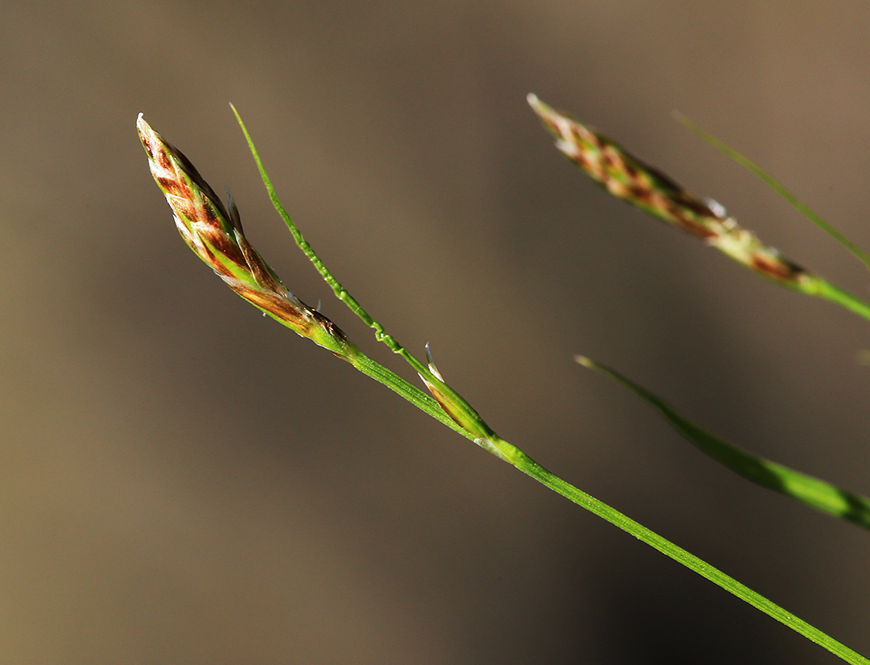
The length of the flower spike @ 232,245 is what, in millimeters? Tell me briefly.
The longest side of the flower spike @ 232,245 is approximately 13 mm.
